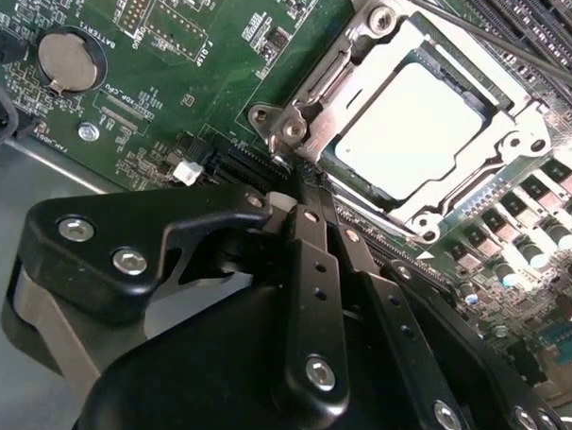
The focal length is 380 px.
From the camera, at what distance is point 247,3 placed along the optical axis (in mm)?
122

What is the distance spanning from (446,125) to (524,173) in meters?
0.047

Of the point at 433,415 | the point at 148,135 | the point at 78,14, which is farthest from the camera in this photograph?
the point at 148,135

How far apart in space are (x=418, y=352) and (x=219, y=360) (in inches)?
1.65

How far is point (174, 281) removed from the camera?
0.311 feet

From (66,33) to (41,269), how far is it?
3.75 inches

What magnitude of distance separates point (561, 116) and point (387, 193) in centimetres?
7.0

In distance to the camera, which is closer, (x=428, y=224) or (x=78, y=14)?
(x=78, y=14)

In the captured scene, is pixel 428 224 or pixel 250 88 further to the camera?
pixel 428 224

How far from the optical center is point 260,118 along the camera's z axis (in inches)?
5.70

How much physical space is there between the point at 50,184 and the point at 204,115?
6.8 centimetres

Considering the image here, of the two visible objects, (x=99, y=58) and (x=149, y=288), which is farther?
(x=99, y=58)

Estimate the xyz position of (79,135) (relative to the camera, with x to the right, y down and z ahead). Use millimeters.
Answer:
(-84, -32, 149)

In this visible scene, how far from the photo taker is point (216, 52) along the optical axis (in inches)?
5.15

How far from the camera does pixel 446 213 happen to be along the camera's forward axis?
160 millimetres

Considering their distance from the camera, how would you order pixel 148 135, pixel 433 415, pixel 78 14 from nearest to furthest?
pixel 433 415 < pixel 78 14 < pixel 148 135

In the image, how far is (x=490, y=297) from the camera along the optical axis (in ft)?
0.639

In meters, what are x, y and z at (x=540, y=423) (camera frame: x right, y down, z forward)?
(0.053, 0.043, 0.078)

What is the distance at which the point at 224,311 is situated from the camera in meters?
0.076

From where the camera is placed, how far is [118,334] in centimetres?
6.7

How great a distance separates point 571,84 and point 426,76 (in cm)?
5.4

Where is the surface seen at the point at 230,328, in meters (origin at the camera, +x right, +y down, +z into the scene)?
(-0.011, 0.022, 0.072)

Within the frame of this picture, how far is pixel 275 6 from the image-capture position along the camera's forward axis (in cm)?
12.2
